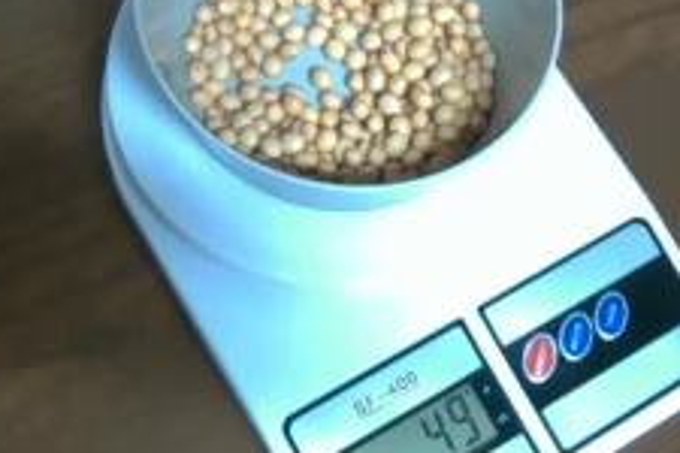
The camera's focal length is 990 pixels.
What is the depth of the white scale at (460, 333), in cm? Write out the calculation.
Physical size: about 15.0 cm
Opposite edges: (201, 332), (582, 104)
Size in the image = sqrt((582 - 201)^2 + (332 - 104)^2) = 444 px
Distance from the camera = focal length * physical size / size in the image = 990 * 15.0 / 444 = 33.4 cm
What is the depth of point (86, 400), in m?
0.316
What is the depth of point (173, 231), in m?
0.312
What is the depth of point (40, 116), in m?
0.341
